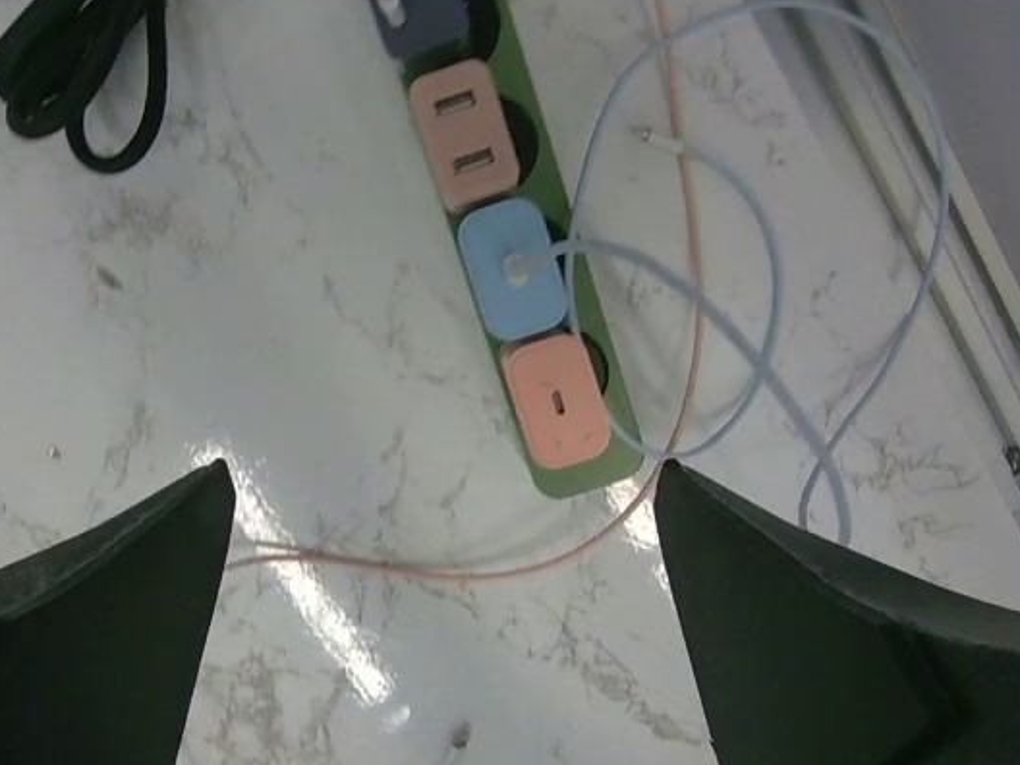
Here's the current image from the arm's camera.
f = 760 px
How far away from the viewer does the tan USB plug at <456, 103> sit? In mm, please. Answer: About 232 mm
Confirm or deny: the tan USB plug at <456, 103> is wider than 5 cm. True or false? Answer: False
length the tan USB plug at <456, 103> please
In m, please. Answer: About 0.041 m
